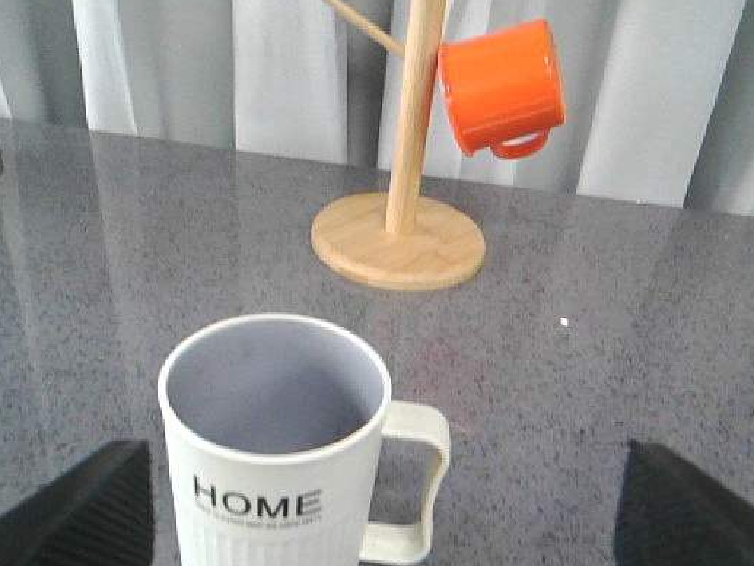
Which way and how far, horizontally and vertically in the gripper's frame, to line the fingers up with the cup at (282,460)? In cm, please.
The in-plane displacement from the gripper axis to the cup at (282,460) amounts to 3.7 centimeters left and 5.0 centimeters down.

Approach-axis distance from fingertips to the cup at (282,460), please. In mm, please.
The forward distance from the fingertips along the gripper's pointing direction to the cup at (282,460) is 99 millimeters.

